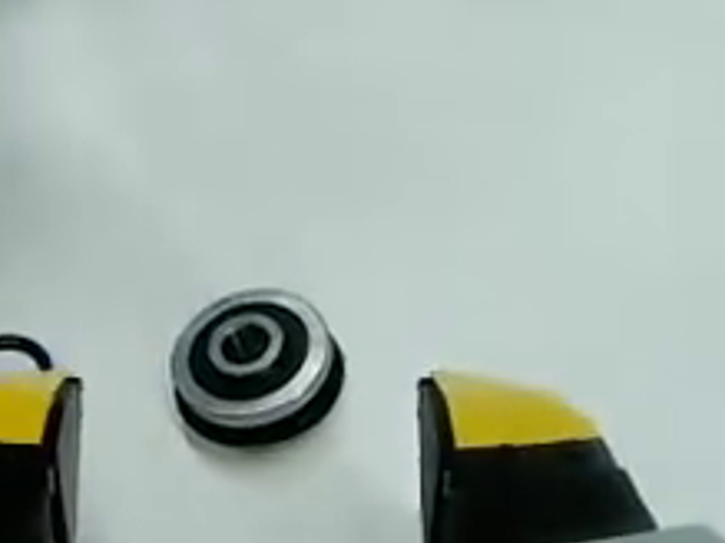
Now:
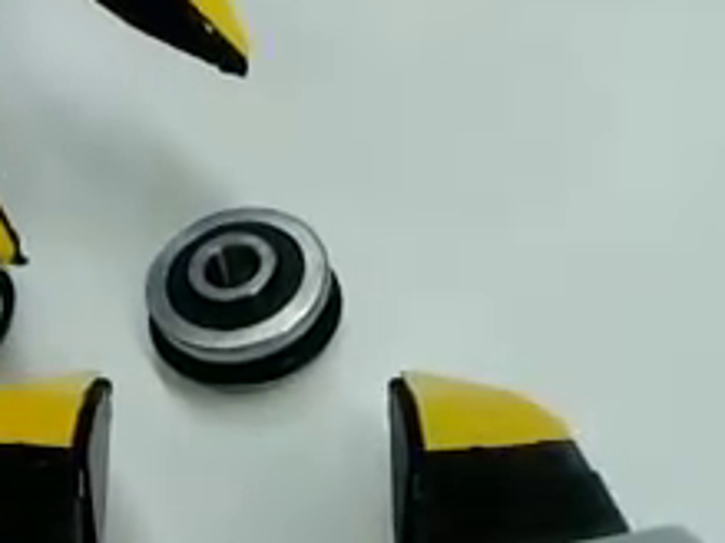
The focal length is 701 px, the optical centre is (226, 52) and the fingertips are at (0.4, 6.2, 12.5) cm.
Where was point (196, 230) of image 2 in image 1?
[213, 311]
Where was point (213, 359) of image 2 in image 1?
[231, 424]
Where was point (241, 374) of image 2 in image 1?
[257, 436]
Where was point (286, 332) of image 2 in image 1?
[295, 399]
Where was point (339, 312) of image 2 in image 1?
[341, 377]
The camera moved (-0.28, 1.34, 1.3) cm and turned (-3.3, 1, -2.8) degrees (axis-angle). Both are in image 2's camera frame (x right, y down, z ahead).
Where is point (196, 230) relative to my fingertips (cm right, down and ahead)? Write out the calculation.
Same point in image 1: (213, 311)
Lens distortion: too large to triangulate
Depth by eye ≈ 16.3 cm
Right of the camera = (x - centre x) · depth / focal length = (196 - 226) · 16.3 / 701 = -0.7 cm
Down from the camera = (y - centre y) · depth / focal length = (230 - 52) · 16.3 / 701 = 4.1 cm
From the fingertips = (right, down, depth) - fingertips = (-0.7, 4.1, 16.3) - (0.4, 6.2, 12.5) = (-1.1, -2.1, 3.8) cm
If I closed now, would that point be between the fingertips? no
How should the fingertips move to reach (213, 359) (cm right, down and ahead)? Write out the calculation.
Same point in image 1: (231, 424)
Lens distortion: too large to triangulate
Depth by eye ≈ 13.6 cm
Right of the camera ≈ -0.3 cm
Down from the camera ≈ 6.4 cm
From the fingertips = (right, down, depth) - fingertips = (-0.3, 6.4, 13.6) - (0.4, 6.2, 12.5) = (-0.7, 0.2, 1.1) cm
If I closed now, would that point be between the fingertips? maybe
